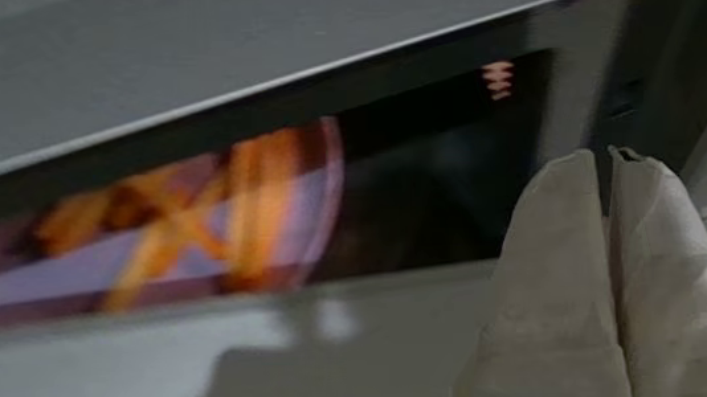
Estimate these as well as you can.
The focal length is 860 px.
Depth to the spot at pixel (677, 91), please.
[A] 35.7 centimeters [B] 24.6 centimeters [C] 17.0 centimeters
B
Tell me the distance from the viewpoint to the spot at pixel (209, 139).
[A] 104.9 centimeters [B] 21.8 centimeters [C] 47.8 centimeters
B
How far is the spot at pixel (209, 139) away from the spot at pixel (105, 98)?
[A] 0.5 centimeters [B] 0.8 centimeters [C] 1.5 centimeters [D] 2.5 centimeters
D
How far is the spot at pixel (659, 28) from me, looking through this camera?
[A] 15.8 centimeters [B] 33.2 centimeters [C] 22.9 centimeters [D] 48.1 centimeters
C
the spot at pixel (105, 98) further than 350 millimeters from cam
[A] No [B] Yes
A
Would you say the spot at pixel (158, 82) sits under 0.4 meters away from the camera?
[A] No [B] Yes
B
